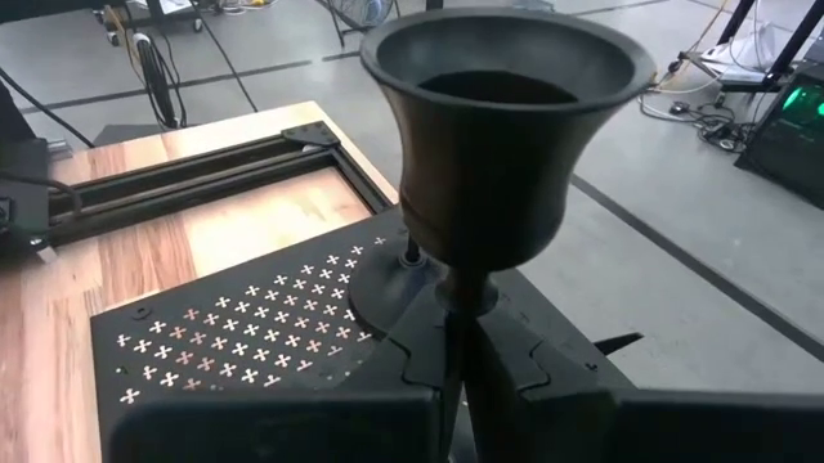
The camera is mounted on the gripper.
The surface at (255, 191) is 0 millimetres above the work surface.
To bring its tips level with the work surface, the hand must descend 240 millimetres.
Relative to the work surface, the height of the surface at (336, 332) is 140 millimetres.
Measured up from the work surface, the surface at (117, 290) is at 0 millimetres.
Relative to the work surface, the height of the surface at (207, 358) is 140 millimetres.
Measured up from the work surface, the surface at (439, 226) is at 277 millimetres.
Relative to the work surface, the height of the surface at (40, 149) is 21 millimetres.
